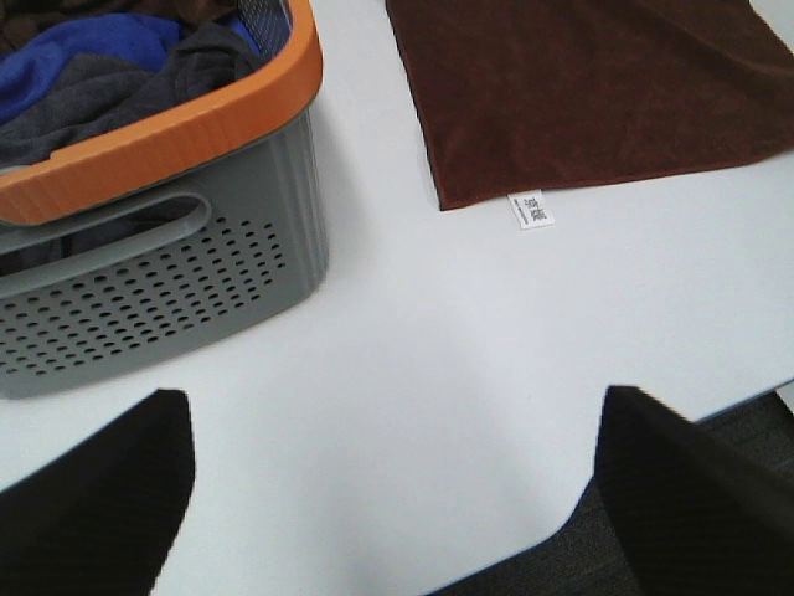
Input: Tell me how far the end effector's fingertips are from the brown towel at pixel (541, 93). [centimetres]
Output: About 44.7cm from the brown towel at pixel (541, 93).
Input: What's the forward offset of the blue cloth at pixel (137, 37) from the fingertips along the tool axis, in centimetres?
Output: The blue cloth at pixel (137, 37) is 37.4cm ahead.
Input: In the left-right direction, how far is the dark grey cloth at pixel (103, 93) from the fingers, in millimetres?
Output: About 186mm left, I think.
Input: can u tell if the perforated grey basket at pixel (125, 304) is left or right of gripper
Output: Left for the perforated grey basket at pixel (125, 304).
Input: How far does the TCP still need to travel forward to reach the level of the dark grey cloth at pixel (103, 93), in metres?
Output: 0.320m forward.
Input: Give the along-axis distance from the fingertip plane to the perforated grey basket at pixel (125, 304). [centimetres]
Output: The perforated grey basket at pixel (125, 304): 19.5cm.
